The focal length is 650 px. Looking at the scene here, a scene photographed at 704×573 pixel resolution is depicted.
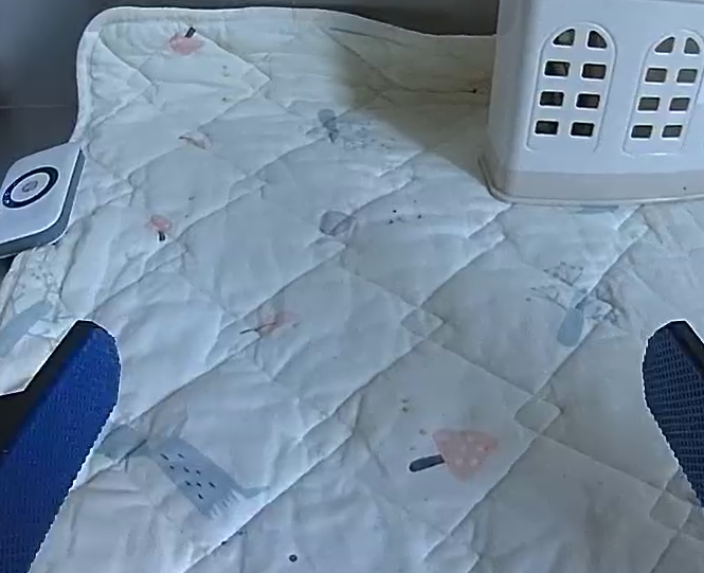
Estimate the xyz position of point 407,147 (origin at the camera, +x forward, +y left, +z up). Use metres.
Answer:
(0.448, -0.039, 0.097)

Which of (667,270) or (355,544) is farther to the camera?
(667,270)

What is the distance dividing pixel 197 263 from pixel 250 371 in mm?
85

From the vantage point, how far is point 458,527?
0.808 ft

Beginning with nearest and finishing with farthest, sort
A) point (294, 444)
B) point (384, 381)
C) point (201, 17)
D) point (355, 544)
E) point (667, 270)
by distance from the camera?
point (355, 544) → point (294, 444) → point (384, 381) → point (667, 270) → point (201, 17)

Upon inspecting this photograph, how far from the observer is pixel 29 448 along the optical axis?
0.083 meters

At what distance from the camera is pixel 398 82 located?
1.612 feet

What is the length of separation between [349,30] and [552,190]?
0.642ft

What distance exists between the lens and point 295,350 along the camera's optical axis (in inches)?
12.40

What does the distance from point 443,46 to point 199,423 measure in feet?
1.063

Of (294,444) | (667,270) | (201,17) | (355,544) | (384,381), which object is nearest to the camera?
(355,544)

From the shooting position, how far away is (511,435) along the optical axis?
0.906 feet

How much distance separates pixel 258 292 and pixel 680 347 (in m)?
0.264

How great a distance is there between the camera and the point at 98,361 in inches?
4.27

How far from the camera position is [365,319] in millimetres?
329

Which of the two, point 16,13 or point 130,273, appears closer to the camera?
point 130,273

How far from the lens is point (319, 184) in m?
0.413

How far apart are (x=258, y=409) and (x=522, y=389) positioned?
12.0 centimetres

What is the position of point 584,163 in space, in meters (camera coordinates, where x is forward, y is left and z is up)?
(0.382, -0.145, 0.073)

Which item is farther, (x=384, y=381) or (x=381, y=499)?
(x=384, y=381)

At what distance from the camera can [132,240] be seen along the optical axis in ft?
1.216

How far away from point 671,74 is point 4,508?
383 mm

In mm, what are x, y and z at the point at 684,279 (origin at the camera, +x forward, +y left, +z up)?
(343, -190, -3)
